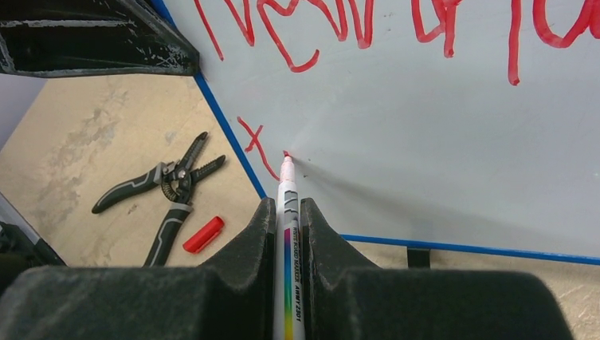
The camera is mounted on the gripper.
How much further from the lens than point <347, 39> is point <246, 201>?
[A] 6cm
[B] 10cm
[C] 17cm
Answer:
C
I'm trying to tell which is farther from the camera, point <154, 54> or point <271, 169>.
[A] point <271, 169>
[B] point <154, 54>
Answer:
A
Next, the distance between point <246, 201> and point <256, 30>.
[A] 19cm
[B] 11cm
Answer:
A
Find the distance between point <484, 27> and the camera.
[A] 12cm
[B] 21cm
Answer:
A
